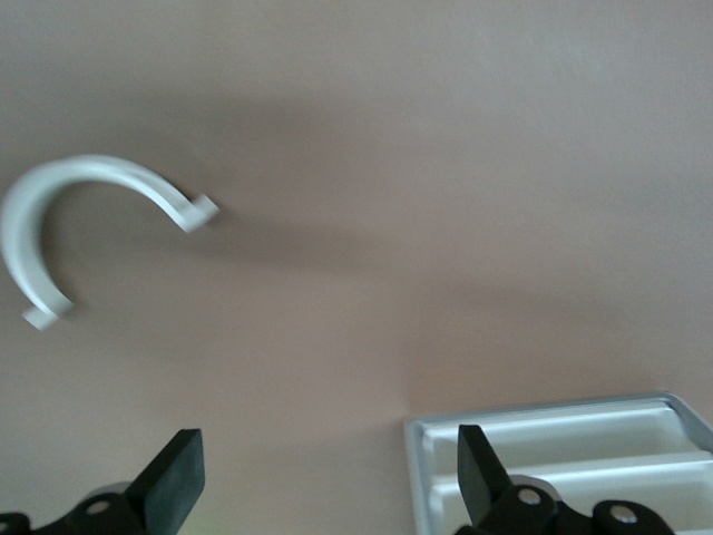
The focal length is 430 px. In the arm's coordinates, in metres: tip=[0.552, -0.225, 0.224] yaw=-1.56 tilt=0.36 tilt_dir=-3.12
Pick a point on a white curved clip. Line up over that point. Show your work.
White curved clip: at (28, 200)
Going straight down, the gripper lands at: (344, 230)
Offset right in the image: about -0.253 m
Offset up in the image: about 0.037 m
Image right, in the arm's axes = (cos(yaw), sin(yaw)) = (cos(-1.56), sin(-1.56)) = (0.011, -1.000)
Image up, in the arm's axes = (-sin(yaw), cos(yaw)) = (1.000, 0.011)
Move = offset right * image right + offset up * image up = -0.253 * (0.011, -1.000) + 0.037 * (1.000, 0.011) = (0.034, 0.253) m
Target = tip + move = (0.552, -0.225) + (0.034, 0.253) = (0.586, 0.028) m
Distance to move = sqrt(0.034^2 + 0.253^2) = 0.255 m
Lined up to begin with (within 0.02 m)? 0.255 >= 0.02, so no
